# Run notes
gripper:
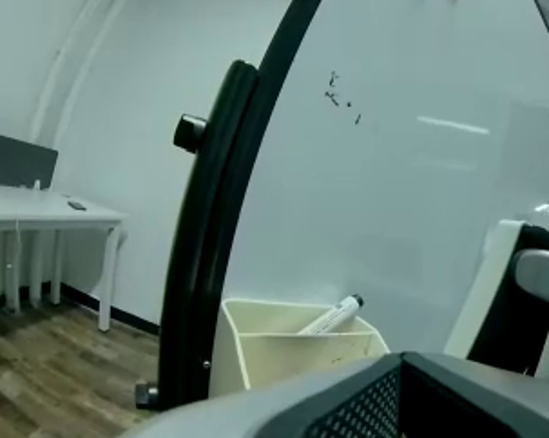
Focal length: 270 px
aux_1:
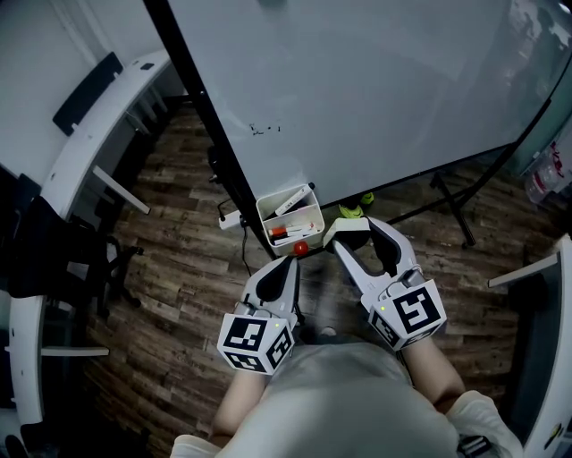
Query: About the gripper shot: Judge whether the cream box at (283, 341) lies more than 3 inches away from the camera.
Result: yep
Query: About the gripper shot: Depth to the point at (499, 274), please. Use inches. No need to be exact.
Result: 4 inches
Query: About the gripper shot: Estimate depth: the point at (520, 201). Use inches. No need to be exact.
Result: 16 inches
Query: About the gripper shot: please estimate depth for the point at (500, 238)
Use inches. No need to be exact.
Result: 4 inches
